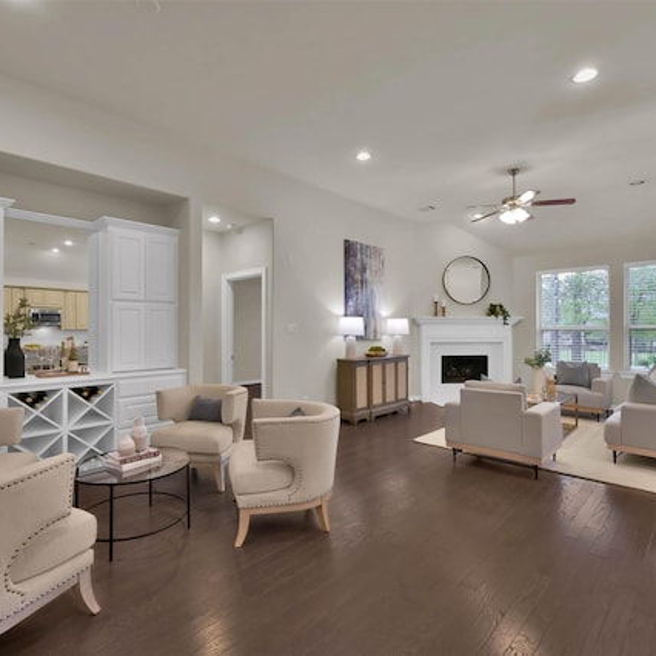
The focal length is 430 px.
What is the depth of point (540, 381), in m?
5.37
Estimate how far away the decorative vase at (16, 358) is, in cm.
384.8
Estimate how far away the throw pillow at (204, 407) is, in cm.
389.1
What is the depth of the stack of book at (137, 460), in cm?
277.1
